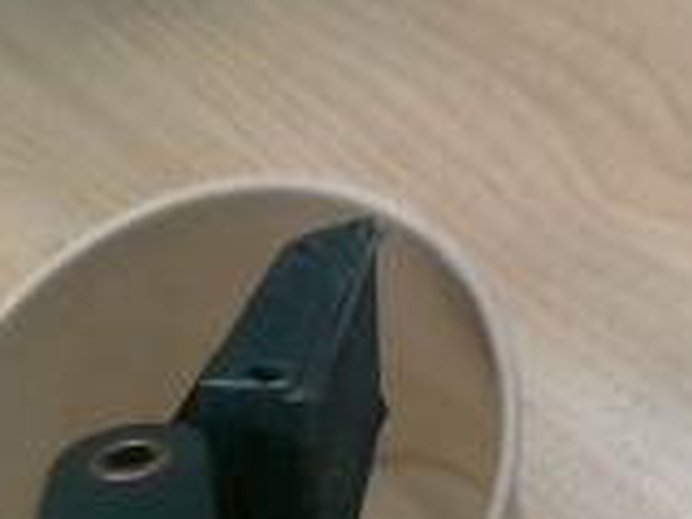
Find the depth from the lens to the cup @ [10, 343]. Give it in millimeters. 137 mm.
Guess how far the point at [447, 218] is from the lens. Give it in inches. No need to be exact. 9 in.
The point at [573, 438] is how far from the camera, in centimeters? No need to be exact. 18 cm.
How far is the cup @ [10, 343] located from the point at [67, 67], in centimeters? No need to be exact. 18 cm.
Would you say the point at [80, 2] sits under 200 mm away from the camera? No.
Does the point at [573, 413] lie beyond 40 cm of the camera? No.
